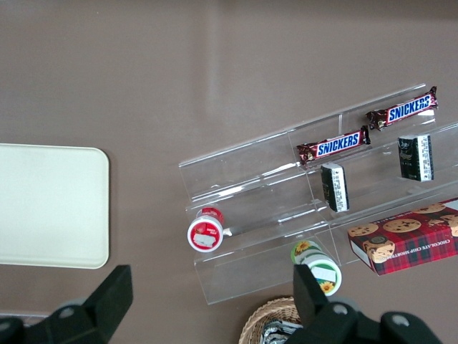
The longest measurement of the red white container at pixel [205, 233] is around 0.072 m.
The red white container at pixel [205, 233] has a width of 0.051 m.
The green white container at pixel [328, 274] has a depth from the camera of 0.343 m.
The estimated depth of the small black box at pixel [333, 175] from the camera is 0.436 m.
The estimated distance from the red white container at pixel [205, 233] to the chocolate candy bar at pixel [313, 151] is 0.234 m.
